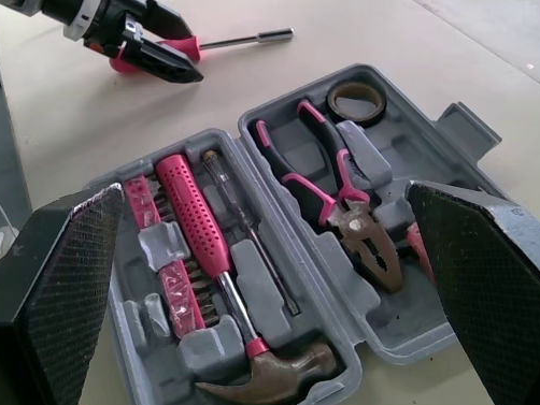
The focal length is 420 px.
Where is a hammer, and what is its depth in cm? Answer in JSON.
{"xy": [276, 380], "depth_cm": 21.8}
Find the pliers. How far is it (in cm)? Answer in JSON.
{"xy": [343, 214], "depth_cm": 26.6}
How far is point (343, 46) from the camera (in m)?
0.377
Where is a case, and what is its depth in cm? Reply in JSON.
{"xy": [346, 313], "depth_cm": 23.2}
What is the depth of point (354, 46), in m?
0.375
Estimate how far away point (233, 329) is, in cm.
23.9
